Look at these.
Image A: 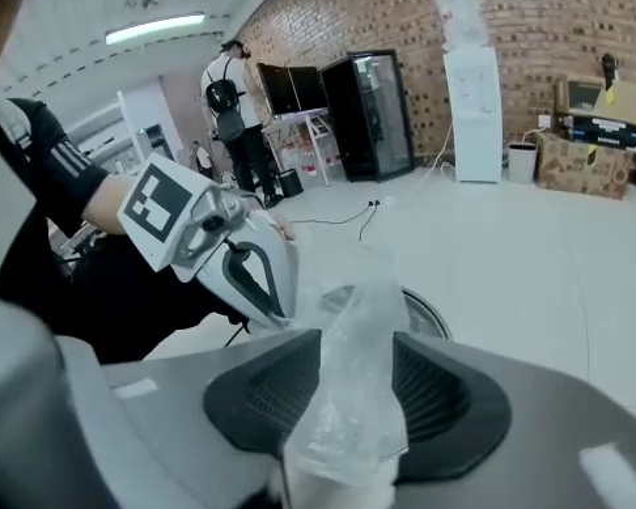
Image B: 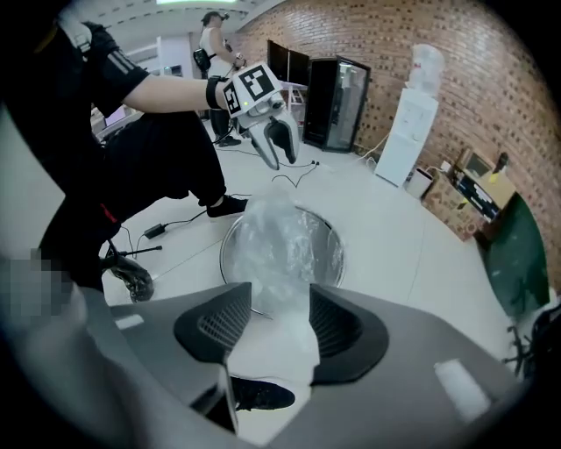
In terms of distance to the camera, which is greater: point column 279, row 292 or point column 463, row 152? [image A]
Checking point column 279, row 292 against point column 463, row 152, the farther from the camera turns out to be point column 463, row 152.
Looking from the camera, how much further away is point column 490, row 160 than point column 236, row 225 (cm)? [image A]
Compared with point column 236, row 225, point column 490, row 160 is farther from the lens by 64.0cm.
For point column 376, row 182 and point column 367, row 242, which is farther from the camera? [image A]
Given point column 376, row 182 and point column 367, row 242, the farther one from the lens is point column 376, row 182.
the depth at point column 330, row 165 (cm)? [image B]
Point column 330, row 165 is at a depth of 116.9cm.
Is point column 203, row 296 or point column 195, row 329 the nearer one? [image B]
Between point column 203, row 296 and point column 195, row 329, the one more in the foreground is point column 195, row 329.
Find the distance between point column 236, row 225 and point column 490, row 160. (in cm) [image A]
Taking depth into account, point column 236, row 225 and point column 490, row 160 are 138.3cm apart.
